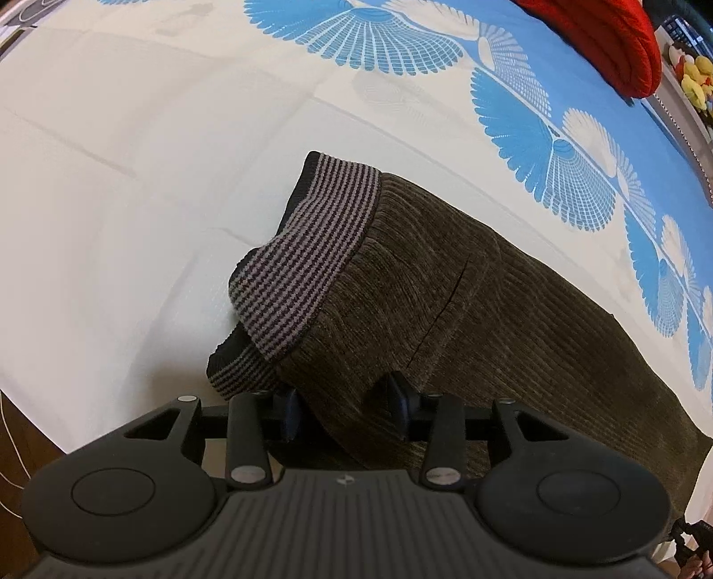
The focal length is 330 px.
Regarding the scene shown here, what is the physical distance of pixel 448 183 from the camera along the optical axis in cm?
26.7

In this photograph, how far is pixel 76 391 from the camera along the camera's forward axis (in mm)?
166

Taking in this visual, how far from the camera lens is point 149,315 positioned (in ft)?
0.613

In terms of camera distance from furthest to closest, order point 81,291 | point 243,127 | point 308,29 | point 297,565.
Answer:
point 308,29
point 243,127
point 81,291
point 297,565

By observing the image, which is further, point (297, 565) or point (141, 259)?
point (141, 259)

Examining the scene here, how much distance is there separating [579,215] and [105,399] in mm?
491

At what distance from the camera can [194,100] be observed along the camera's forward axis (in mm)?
219

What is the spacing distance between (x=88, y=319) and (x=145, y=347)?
0.167 feet

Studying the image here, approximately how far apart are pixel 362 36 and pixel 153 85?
223 millimetres

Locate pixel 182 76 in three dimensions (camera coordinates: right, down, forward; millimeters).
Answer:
(-148, -198, 220)

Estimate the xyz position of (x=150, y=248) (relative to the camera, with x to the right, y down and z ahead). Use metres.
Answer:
(-0.133, -0.034, 0.194)

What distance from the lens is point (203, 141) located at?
0.216m

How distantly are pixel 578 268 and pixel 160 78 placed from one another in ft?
1.507

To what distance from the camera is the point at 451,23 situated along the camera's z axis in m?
0.332

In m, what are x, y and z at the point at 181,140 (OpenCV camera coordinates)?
(-0.129, -0.122, 0.211)

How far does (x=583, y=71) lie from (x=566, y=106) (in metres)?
0.251

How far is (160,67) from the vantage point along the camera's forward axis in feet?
0.707

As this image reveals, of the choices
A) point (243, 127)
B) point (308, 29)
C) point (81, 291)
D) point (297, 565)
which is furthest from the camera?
point (308, 29)

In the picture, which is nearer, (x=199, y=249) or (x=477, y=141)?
(x=199, y=249)

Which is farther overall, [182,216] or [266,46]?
[266,46]

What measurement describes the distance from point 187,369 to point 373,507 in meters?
0.172

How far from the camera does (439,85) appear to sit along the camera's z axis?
292mm

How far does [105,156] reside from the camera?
0.193m
